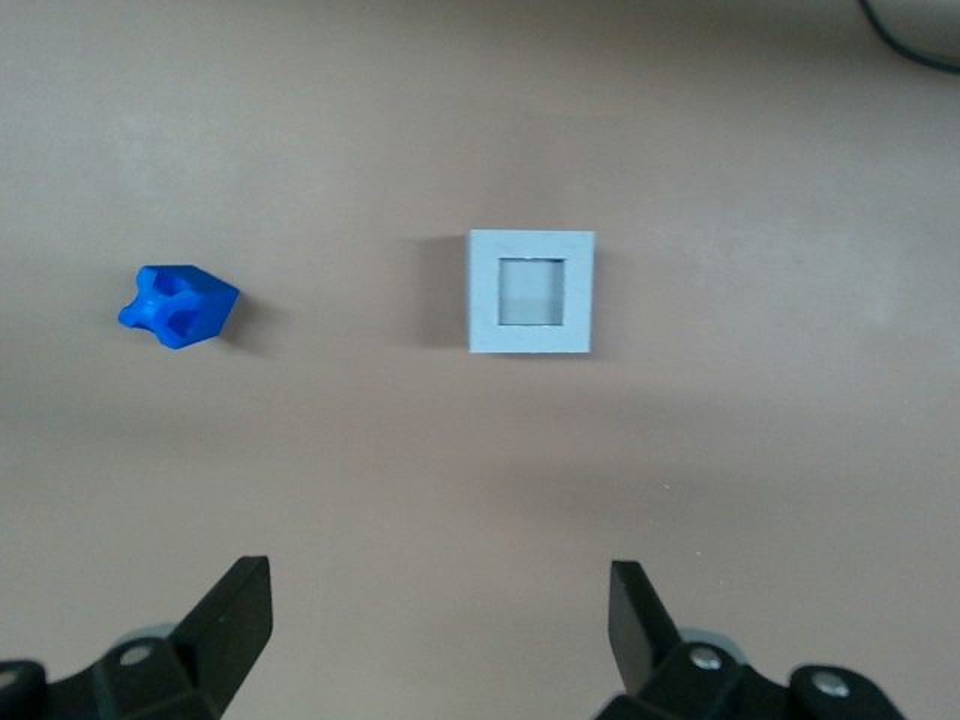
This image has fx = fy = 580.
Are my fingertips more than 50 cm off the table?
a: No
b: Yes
a
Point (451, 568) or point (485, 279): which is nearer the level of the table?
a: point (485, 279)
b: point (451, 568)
b
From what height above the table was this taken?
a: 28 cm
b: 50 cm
b
